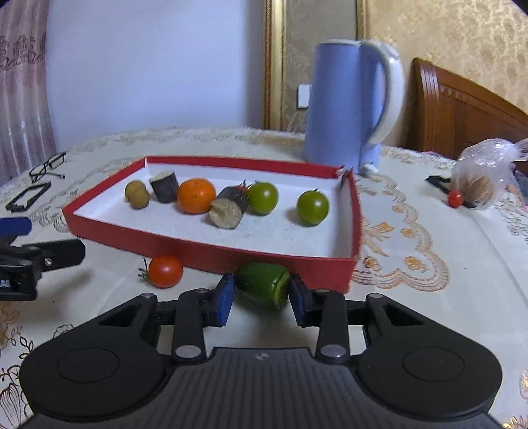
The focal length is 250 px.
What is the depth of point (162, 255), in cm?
19.9
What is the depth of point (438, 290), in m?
0.171
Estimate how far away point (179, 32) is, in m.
0.784
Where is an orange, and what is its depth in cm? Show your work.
Position in the image: (197, 194)
Opposite edges: (196, 178), (196, 213)
Size in pixels = 213 - 178 = 35 px
Real size ~ 4.0 cm
Depth = focal length * real size / size in pixels = 250 * 4.0 / 35 = 28.6 cm
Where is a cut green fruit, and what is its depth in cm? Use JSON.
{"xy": [263, 282], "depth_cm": 13.2}
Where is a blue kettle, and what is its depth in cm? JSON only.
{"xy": [358, 84], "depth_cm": 32.8}
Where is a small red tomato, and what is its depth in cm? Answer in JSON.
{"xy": [164, 271], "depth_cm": 17.3}
